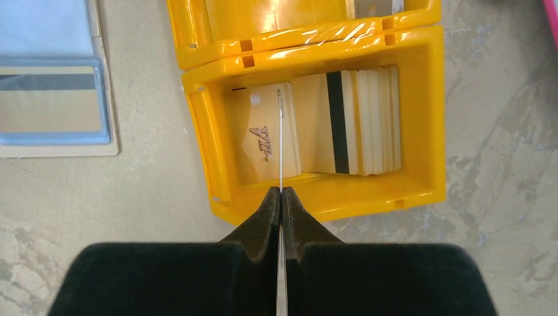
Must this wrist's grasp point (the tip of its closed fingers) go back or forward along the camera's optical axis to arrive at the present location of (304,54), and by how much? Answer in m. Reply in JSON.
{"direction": "forward", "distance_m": 0.029}

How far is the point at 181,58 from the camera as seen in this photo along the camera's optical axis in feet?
0.69

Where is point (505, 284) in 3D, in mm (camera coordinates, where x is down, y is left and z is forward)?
(137, -248, 317)

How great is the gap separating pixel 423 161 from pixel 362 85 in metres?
0.07

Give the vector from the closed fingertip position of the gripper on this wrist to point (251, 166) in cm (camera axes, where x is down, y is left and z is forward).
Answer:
(-1.2, 2.9, 11.5)

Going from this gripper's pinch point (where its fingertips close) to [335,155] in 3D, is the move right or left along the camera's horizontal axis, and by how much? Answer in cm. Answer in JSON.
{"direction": "right", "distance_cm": 4.6}

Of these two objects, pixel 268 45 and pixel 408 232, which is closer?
pixel 268 45

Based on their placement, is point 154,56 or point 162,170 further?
point 162,170

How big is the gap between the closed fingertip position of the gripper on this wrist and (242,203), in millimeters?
93

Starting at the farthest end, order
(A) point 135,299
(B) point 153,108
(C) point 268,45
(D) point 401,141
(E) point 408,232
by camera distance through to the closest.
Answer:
(E) point 408,232 > (B) point 153,108 > (D) point 401,141 > (C) point 268,45 > (A) point 135,299

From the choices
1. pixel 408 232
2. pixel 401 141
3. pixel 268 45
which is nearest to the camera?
pixel 268 45

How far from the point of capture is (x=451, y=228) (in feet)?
0.97

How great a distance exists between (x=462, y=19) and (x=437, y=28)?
106 millimetres

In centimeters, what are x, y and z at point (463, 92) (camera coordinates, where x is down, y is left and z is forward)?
(-6.6, -16.7, 26.4)

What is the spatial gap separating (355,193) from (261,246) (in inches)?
5.89

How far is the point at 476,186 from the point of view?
287 mm

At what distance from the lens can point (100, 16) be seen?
0.23 m

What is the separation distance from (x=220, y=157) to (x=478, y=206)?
26.5cm

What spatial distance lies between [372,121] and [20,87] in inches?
11.60

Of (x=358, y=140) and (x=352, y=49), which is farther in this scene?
(x=358, y=140)

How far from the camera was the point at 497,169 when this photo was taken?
0.932ft

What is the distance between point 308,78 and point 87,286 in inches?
8.95

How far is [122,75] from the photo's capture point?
0.25 m

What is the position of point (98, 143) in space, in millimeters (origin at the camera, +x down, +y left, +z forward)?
(-17, 167, 254)

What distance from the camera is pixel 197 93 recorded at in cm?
21.1

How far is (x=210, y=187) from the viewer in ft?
0.79

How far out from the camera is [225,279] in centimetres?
3.2
